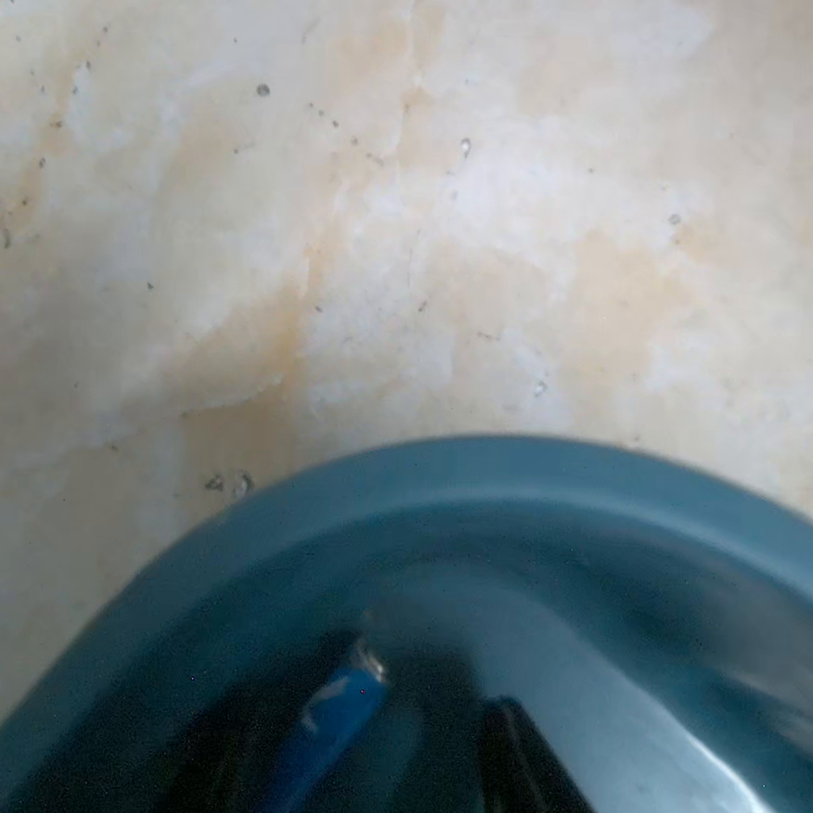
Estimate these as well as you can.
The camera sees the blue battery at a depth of 10 cm.
